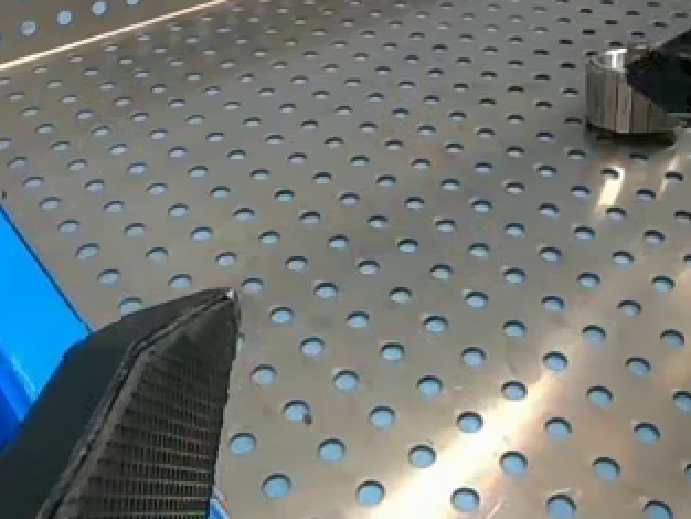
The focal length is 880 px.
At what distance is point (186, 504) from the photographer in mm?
91

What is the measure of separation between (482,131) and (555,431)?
0.133 meters

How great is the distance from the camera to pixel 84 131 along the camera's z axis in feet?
1.040

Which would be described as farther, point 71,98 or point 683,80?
point 71,98

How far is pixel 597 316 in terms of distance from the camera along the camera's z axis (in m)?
0.237

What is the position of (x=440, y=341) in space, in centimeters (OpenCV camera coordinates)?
(2.6, 2.2, 23.3)

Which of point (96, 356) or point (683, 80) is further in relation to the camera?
point (683, 80)

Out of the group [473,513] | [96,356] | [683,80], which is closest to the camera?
[96,356]

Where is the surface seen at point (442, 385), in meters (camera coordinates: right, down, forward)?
(0.025, 0.032, 0.222)

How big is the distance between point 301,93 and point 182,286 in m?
0.107

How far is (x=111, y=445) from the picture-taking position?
0.243 feet

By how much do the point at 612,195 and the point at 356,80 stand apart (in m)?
0.116

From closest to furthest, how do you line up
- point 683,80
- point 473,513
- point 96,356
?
1. point 96,356
2. point 473,513
3. point 683,80

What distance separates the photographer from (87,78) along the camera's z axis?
34.7 centimetres

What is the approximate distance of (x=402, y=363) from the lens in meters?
0.228

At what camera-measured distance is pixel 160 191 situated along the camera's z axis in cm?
29.1

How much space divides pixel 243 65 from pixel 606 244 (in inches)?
6.61

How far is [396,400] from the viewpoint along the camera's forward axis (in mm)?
219

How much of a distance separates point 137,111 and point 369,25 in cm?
11.0

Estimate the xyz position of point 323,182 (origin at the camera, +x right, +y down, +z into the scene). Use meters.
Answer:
(-0.007, -0.026, 0.289)

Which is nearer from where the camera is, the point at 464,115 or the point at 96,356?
the point at 96,356

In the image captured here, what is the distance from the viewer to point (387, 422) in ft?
0.708
